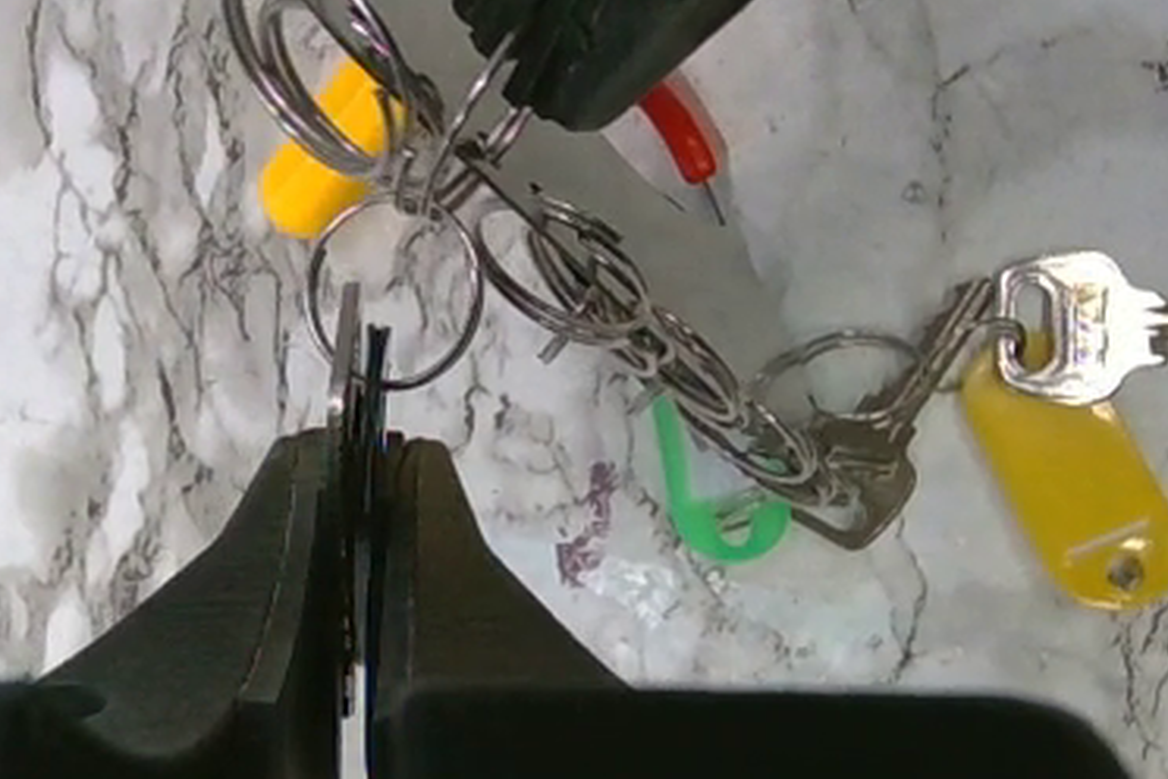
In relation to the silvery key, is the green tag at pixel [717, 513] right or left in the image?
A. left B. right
A. left
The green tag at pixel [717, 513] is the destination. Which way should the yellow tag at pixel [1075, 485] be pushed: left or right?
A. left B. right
A. left
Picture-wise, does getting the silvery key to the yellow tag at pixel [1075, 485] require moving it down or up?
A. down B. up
A. down
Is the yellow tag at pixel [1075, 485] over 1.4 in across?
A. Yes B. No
B. No
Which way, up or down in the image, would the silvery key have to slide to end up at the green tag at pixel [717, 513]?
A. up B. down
B. down
